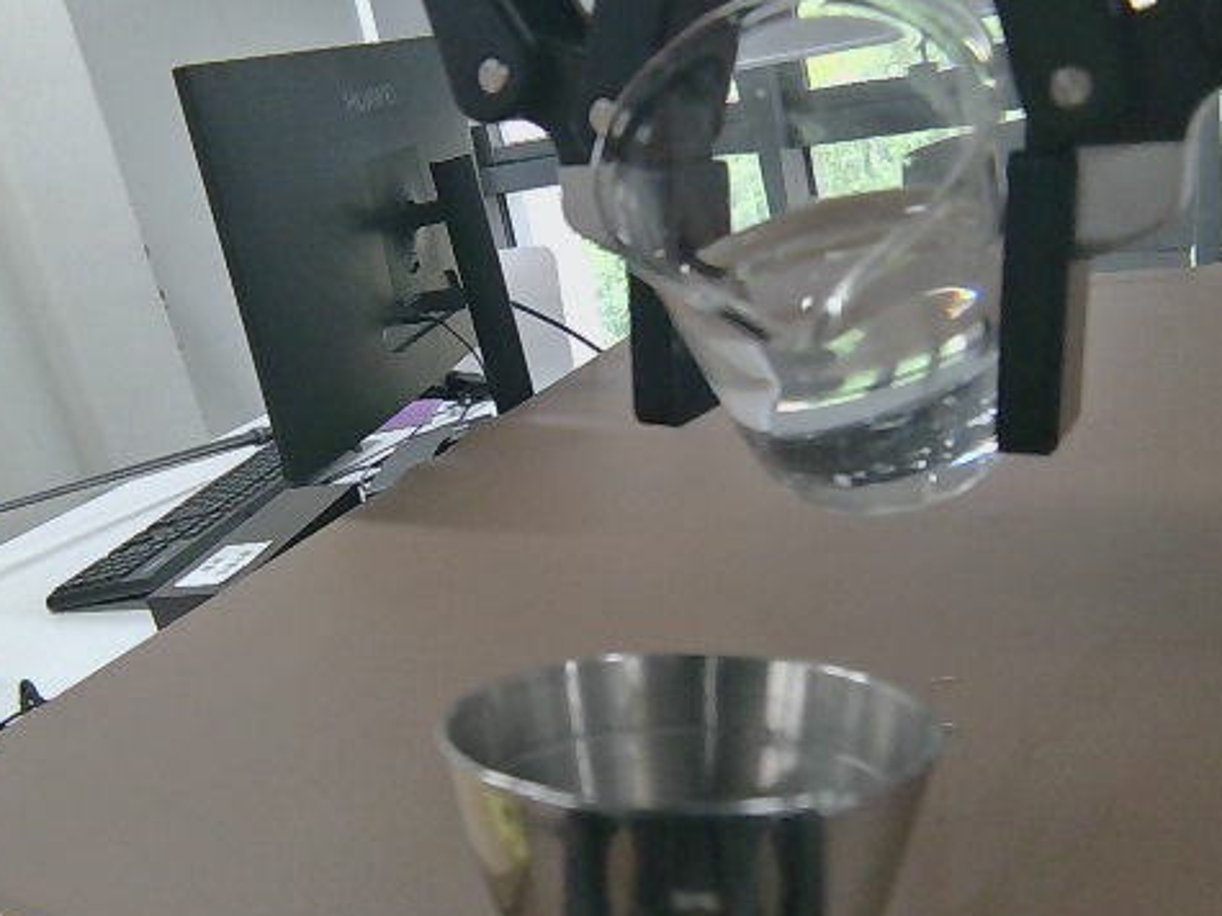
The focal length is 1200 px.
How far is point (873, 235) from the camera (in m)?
0.15
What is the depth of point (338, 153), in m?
1.03
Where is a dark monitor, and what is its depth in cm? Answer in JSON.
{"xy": [333, 155], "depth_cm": 101.9}
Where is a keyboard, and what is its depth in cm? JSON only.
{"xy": [160, 549], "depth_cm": 120.0}
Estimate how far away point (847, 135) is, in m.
0.15
